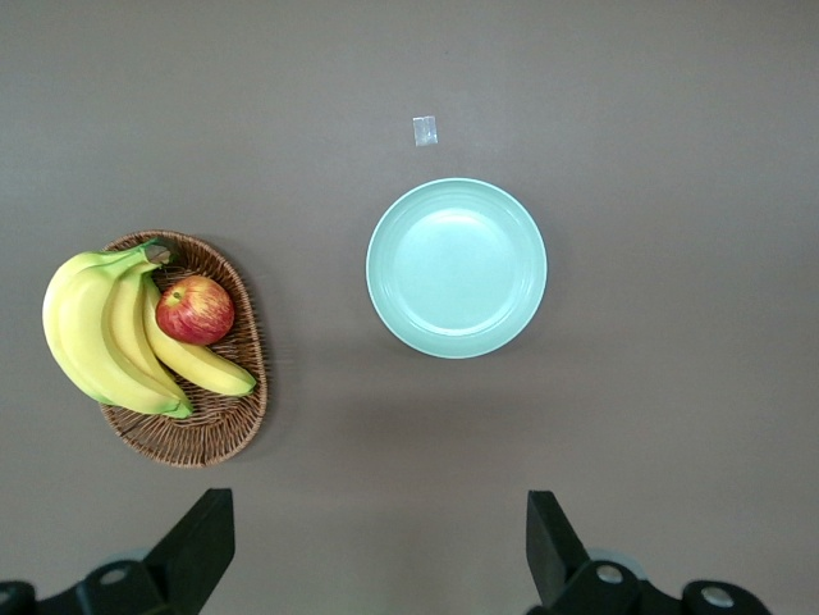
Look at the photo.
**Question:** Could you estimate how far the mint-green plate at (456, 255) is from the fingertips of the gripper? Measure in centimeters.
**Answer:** 41.8

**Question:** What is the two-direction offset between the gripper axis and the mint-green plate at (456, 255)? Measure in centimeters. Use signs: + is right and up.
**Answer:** [5.8, 9.2]

